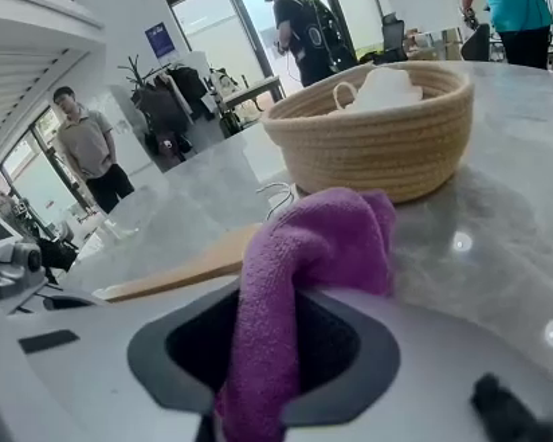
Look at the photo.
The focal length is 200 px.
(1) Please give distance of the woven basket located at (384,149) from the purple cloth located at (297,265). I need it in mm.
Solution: ~101 mm
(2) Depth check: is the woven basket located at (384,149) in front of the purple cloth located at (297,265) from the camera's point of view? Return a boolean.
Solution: False
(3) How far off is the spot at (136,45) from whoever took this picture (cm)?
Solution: Maybe 179 cm.
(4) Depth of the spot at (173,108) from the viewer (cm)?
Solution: 196 cm, roughly.
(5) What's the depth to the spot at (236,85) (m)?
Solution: Around 2.33 m.
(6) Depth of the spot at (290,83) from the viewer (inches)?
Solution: About 113 in from the camera.
